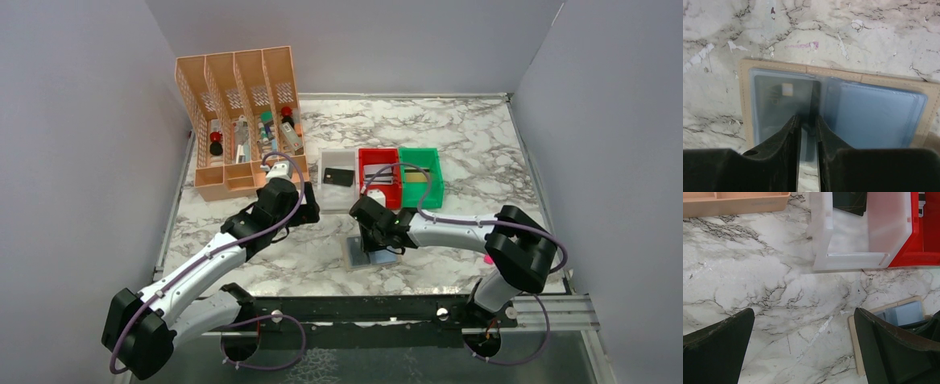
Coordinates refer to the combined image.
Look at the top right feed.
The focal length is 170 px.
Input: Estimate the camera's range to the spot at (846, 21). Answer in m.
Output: around 0.119m
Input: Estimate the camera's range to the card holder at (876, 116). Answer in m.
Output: around 0.138m
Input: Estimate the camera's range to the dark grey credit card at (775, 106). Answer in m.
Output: around 0.155m
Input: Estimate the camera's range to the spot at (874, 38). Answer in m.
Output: around 0.119m
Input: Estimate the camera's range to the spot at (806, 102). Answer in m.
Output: around 0.147m
